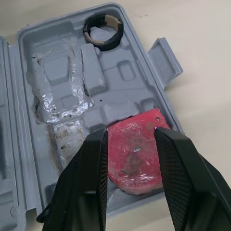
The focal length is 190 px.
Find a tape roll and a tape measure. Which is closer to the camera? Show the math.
Tape roll: pixel (103, 45), depth ~ 19.4 cm
Tape measure: pixel (136, 149), depth ~ 14.5 cm
Comparison: 14.5 < 19.4
Closer: tape measure
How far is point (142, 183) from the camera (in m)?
0.135
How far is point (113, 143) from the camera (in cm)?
14.9
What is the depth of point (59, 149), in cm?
16.1
